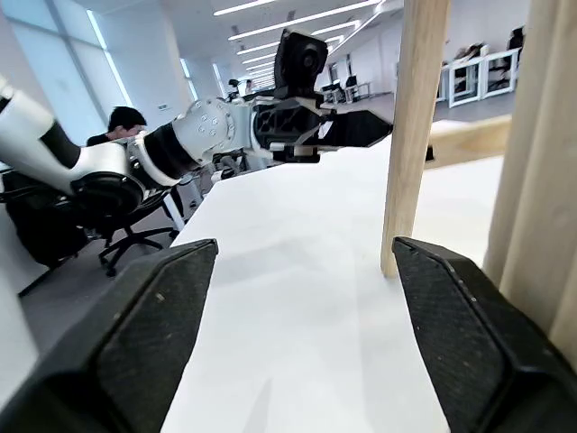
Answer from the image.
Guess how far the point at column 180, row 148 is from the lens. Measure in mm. 323 mm
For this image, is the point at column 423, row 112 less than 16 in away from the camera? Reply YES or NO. YES
